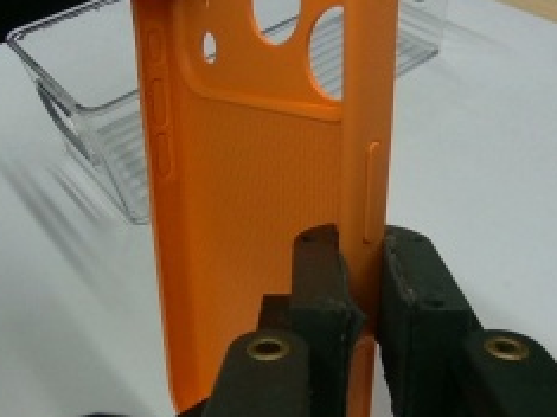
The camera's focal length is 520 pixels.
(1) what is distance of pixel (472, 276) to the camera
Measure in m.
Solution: 0.234
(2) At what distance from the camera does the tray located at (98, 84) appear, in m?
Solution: 0.355
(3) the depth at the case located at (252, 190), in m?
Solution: 0.124
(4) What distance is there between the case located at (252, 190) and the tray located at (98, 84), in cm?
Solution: 26.9
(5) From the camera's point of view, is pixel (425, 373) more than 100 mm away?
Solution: No.
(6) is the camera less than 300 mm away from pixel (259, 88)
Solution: Yes.
